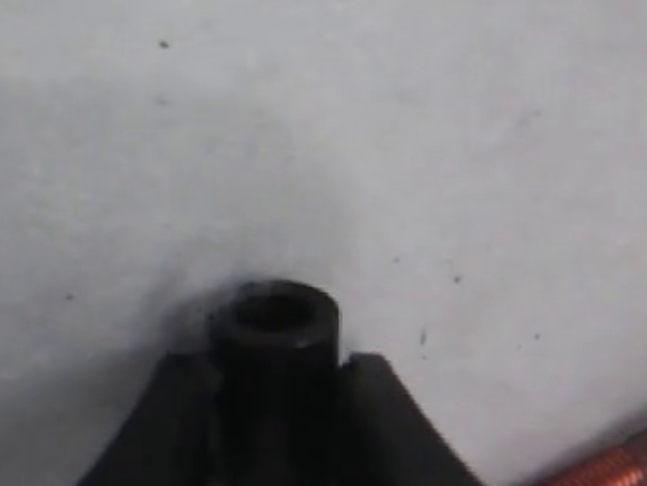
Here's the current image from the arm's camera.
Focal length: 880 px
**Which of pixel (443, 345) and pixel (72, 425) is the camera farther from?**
pixel (443, 345)

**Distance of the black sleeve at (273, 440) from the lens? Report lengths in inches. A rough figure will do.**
4 in

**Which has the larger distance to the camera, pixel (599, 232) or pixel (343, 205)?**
pixel (599, 232)

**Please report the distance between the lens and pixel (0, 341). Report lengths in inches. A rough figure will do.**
4 in

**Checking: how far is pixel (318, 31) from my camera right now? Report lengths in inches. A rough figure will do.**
4 in

